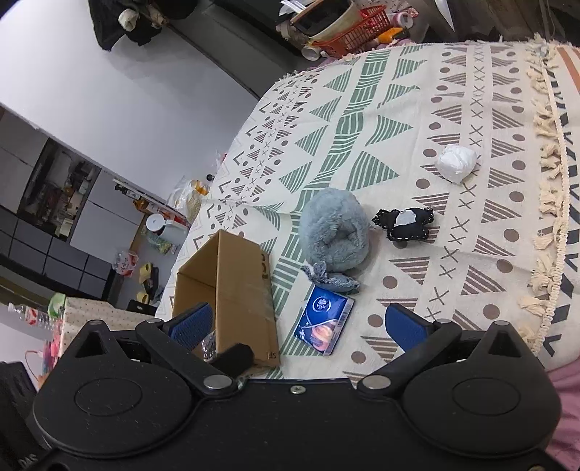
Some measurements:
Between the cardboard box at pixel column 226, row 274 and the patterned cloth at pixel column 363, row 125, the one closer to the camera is the cardboard box.
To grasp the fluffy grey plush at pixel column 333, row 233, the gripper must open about 0.073 metres.
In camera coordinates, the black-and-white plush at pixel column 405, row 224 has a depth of 0.263 metres.
